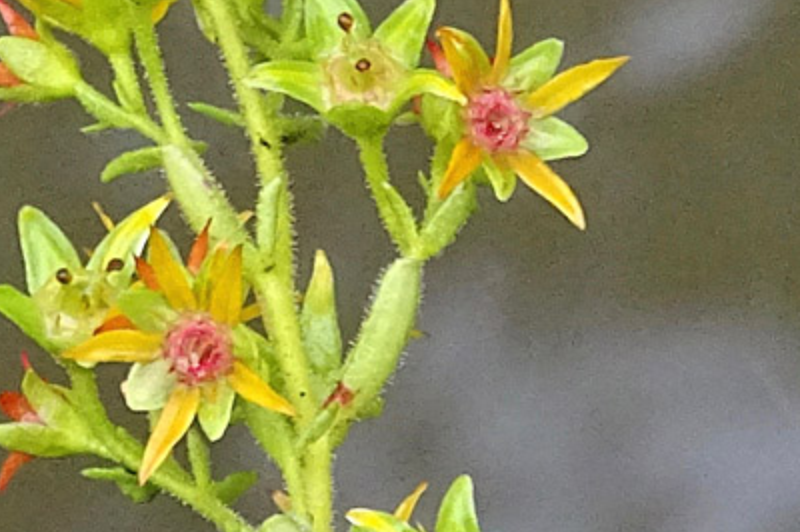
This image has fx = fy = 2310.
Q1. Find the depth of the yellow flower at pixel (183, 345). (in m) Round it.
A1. I'd say 0.11 metres.

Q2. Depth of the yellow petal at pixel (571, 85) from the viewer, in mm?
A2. Depth: 116 millimetres.

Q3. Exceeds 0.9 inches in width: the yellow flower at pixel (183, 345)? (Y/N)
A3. N

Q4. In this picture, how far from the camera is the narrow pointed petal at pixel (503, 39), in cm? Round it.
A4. Maybe 11 centimetres.

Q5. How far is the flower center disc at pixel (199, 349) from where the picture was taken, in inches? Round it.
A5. 4 inches.

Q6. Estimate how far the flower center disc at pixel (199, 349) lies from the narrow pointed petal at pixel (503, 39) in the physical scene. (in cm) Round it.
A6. 2 centimetres

